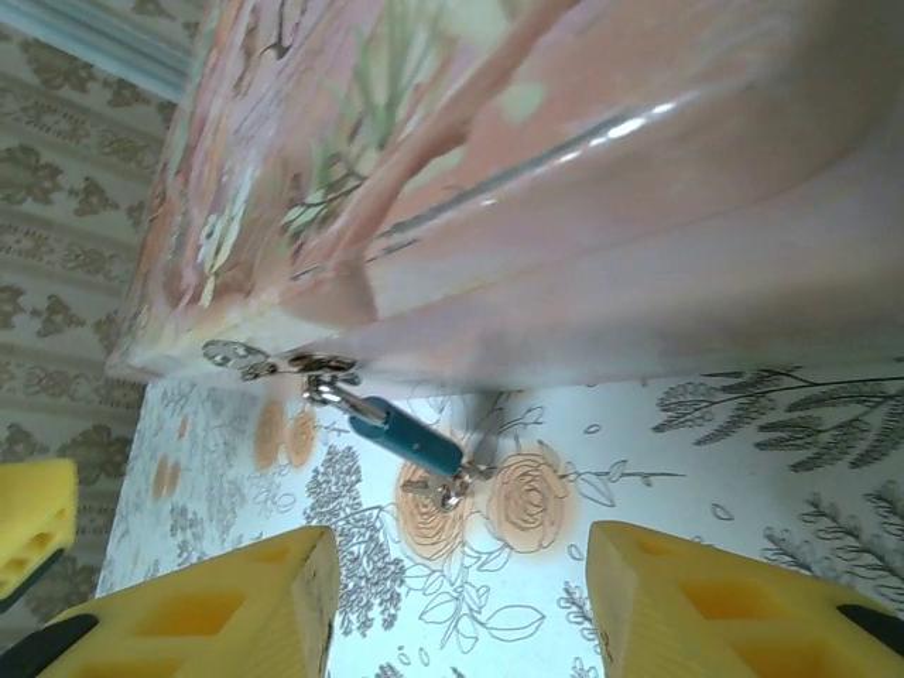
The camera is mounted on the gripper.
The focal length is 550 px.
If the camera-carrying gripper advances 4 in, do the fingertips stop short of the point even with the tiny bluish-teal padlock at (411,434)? No.
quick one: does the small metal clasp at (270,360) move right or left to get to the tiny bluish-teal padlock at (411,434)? right
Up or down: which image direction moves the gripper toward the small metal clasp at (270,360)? up
